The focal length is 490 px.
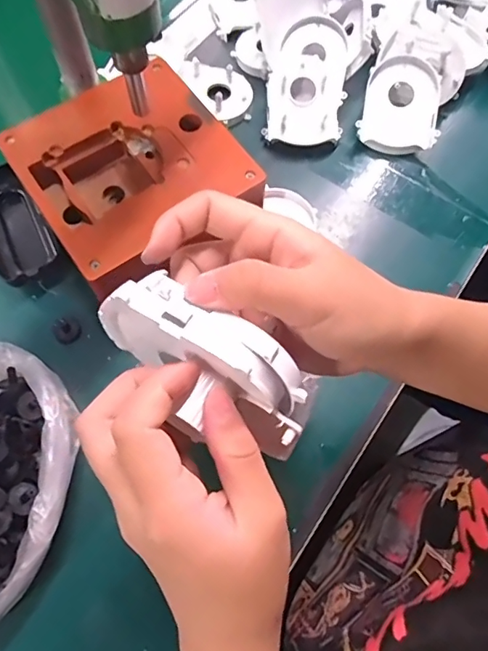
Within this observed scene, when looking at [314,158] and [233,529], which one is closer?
[233,529]

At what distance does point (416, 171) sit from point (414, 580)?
0.34 metres

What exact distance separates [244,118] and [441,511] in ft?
1.24

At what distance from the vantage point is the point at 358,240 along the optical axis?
42.8cm

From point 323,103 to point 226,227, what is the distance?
0.29 m

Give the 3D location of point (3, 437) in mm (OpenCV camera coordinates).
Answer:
(-157, 73, 323)

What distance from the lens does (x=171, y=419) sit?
19.8 centimetres

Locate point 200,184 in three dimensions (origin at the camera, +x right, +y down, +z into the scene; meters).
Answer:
(-0.032, -0.104, 0.364)

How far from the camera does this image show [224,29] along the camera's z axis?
0.51 m

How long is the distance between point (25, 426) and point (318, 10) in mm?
431

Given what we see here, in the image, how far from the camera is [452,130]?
0.47 meters

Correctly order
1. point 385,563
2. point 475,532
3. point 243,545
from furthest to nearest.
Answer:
point 385,563 > point 475,532 > point 243,545

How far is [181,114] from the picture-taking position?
1.257 ft

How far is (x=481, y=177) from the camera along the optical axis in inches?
17.85

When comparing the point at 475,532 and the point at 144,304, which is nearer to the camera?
the point at 144,304

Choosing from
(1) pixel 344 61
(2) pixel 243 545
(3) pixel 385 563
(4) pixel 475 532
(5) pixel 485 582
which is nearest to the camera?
(2) pixel 243 545

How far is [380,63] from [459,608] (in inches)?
16.96

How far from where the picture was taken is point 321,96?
0.45m

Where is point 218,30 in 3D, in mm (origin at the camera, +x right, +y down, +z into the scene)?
(-26, -306, 509)

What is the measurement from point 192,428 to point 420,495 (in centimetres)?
18.2

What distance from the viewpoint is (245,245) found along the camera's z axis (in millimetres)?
222

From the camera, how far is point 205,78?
475mm
